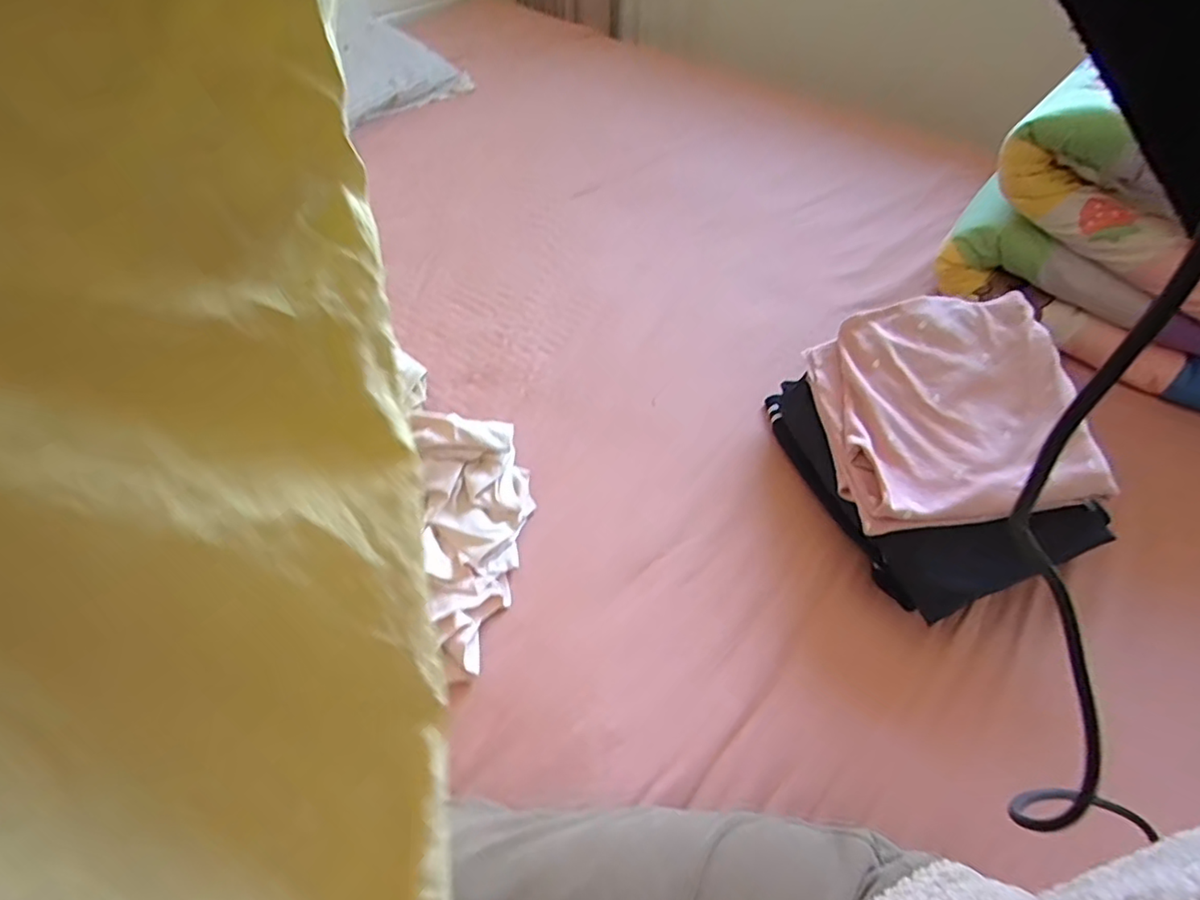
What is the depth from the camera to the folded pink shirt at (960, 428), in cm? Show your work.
Opposite edges: (830, 454), (1074, 384)
Actual span across the line of sight ≈ 28.8 cm
Apparent span = sqrt((1074 - 830)^2 + (454 - 384)^2) = 254 px
Focal length ≈ 590 px
Depth = focal length * actual span / apparent span = 590 * 28.8 / 254 = 66.9 cm
